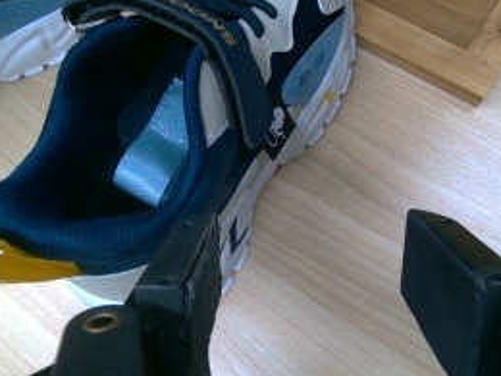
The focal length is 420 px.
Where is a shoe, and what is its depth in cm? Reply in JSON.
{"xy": [203, 74], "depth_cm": 13.8}
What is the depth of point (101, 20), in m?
0.150
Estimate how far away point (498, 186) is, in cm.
21.0
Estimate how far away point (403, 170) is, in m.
0.217
